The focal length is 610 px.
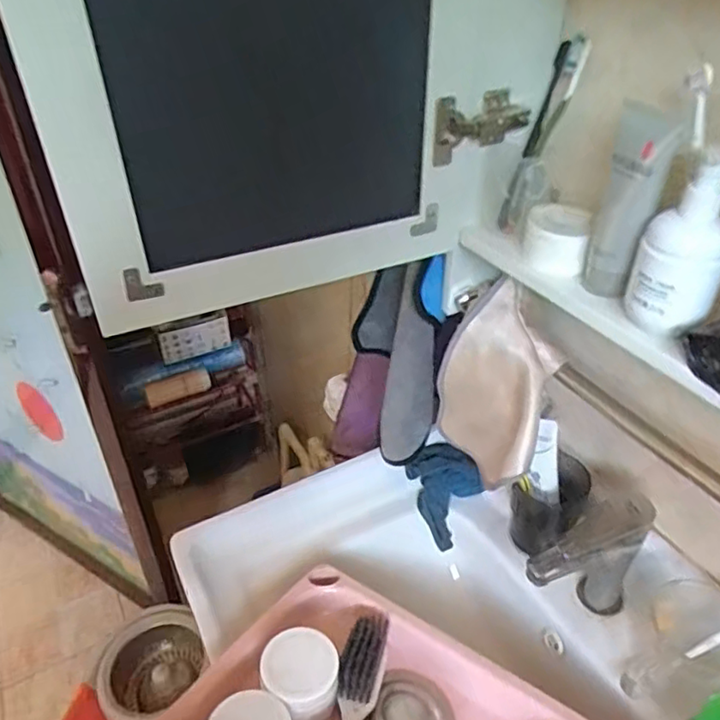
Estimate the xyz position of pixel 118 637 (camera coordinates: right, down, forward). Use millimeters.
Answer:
(-515, 592, 1299)

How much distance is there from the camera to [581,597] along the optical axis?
0.681 metres

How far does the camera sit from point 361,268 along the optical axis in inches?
23.26

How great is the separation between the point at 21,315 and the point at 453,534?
0.832 meters

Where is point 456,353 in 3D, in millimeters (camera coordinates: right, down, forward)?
(102, -7, 645)

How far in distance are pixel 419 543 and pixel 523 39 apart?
0.574m

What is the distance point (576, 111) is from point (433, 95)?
14.6 centimetres

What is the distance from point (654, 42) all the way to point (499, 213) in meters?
0.187

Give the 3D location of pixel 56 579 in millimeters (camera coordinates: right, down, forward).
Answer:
(-810, 584, 1623)

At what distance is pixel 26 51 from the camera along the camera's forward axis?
1.748 ft

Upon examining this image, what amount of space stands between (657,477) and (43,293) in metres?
0.912

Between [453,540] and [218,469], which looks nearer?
[453,540]

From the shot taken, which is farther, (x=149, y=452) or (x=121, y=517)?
(x=149, y=452)

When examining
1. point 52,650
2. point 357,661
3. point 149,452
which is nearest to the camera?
point 357,661

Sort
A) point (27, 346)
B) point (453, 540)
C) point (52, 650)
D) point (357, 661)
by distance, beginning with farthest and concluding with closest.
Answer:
point (52, 650), point (27, 346), point (453, 540), point (357, 661)

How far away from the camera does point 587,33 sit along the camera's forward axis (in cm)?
53.6

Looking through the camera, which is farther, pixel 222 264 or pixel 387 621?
pixel 387 621

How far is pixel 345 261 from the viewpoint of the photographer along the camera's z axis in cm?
57.4

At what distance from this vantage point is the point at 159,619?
1310mm

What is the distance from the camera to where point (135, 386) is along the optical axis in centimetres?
162.0

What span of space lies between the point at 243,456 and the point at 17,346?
973 millimetres

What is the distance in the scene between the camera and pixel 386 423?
0.793 meters

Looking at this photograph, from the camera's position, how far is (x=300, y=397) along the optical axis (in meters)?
2.042
